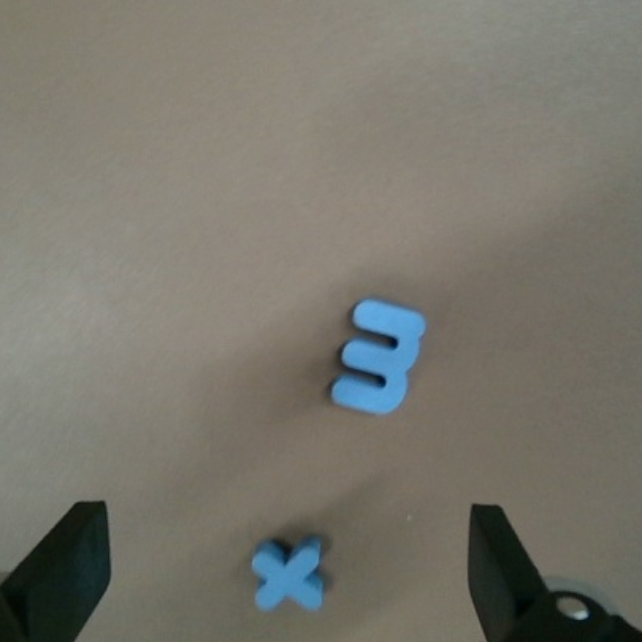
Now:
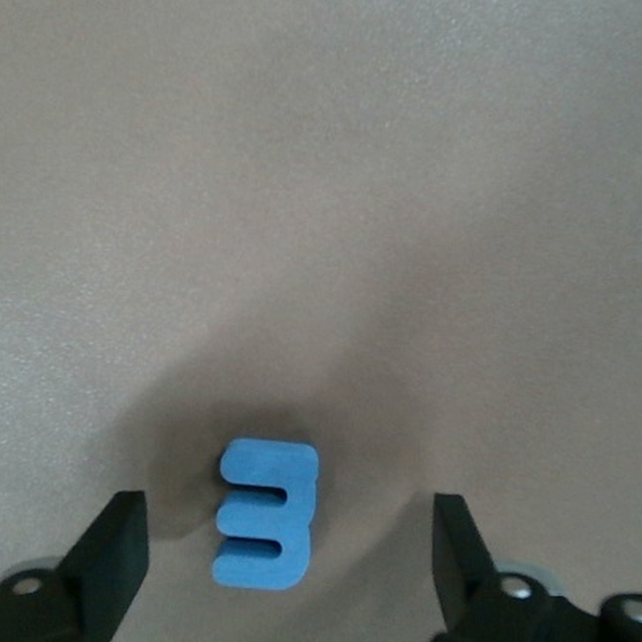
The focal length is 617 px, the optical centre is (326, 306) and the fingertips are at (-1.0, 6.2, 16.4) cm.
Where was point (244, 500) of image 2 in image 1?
[365, 342]
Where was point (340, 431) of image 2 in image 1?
[442, 307]
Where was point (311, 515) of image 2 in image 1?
[412, 362]
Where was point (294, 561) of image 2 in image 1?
[393, 393]
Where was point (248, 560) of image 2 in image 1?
[359, 387]
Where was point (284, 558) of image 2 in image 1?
[386, 390]
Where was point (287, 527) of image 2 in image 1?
[393, 367]
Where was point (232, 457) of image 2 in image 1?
[362, 309]
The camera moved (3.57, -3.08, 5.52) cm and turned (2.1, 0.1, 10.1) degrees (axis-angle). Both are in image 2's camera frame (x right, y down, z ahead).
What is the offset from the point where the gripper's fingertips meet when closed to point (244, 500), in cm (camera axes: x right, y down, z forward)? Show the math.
Match in image 1: (365, 342)
Lens distortion: small
Corrected for the turn = (365, 342) rotated by (-2.1, -0.1, -10.1) degrees = (372, 357)
Parallax in y = 357 − 500 = -143 px
Pixels from centre = 357 − 306 = 51 px
Depth = (focal length × move down − pixels from centre × move ahead) / parallax = (617 × (-3.08) − 51 × 5.52) / (-143) = (-1900.36 − 281.52) / (-143) = -2181.88 / (-143) = 15.3 cm
Right of the camera = (x − centre x) × depth / focal length = (244 − 326) × 15.3 / 617 = -2.0 cm
Down from the camera = (y − centre y) × depth / focal length = (500 − 306) × 15.3 / 617 = 4.8 cm
From the fingertips = (right, down, depth) − fingertips = (-2.0, 4.8, 15.3) − (-1.0, 6.2, 16.4) = (-1.0, -1.4, -1.1) cm
Between the fingers? maybe
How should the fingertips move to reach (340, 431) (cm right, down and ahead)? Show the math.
Match in image 1: (442, 307)
Lens distortion: small
Corrected for the turn = (442, 307) rotated by (-2.1, -0.1, -10.1) degrees = (441, 309)
Parallax in y = 309 − 431 = -122 px
Pixels from centre = 309 − 306 = 3 px
Depth = (focal length × move down − pixels from centre × move ahead) / parallax = (617 × (-3.08) − 3 × 5.52) / (-122) = (-1900.36 − 16.56) / (-122) = -1916.92 / (-122) = 15.7 cm
Right of the camera = (x − centre x) × depth / focal length = (340 − 326) × 15.7 / 617 = 0.4 cm
Down from the camera = (y − centre y) × depth / focal length = (431 − 306) × 15.7 / 617 = 3.2 cm
From the fingertips = (right, down, depth) − fingertips = (0.4, 3.2, 15.7) − (-1.0, 6.2, 16.4) = (1.4, -3.0, -0.7) cm
Between the fingers? no
